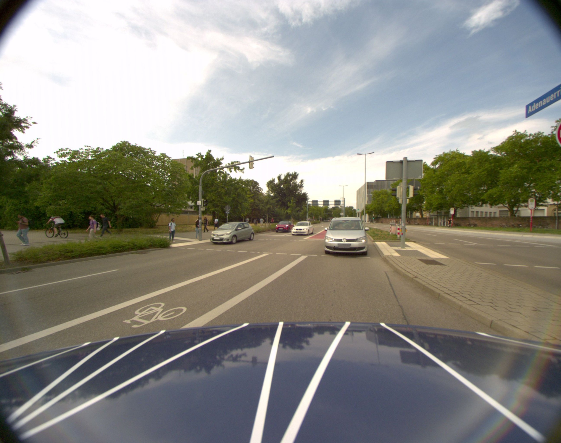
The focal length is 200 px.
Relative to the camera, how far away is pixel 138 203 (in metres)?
14.4

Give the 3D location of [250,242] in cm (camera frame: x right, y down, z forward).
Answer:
(-240, 143, 1534)

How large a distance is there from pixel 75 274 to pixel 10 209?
20.2 m

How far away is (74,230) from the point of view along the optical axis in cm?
2041

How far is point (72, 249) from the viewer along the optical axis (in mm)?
8314

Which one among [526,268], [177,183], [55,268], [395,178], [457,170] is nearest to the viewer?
[526,268]

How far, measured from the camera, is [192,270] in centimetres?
688

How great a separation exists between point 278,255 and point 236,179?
2313cm

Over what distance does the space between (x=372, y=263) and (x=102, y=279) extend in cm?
893

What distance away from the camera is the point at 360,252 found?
817 cm

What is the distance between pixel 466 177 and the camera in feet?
129

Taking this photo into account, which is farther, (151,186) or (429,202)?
(429,202)

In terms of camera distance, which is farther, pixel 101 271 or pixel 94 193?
pixel 94 193

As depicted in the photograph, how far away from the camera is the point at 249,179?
3314cm

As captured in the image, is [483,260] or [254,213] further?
[254,213]

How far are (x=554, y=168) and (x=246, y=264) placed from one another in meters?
47.2

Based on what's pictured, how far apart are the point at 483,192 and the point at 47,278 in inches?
2360

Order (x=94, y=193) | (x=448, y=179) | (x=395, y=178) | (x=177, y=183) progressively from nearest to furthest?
1. (x=395, y=178)
2. (x=94, y=193)
3. (x=177, y=183)
4. (x=448, y=179)

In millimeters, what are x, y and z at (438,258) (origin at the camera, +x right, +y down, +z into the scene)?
(6221, 1391, 7813)

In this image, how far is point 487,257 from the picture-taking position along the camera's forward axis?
8.00m

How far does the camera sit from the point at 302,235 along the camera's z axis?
824 inches

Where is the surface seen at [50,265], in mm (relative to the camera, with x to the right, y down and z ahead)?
(-8567, 1571, 7312)

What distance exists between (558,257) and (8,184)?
20.6m
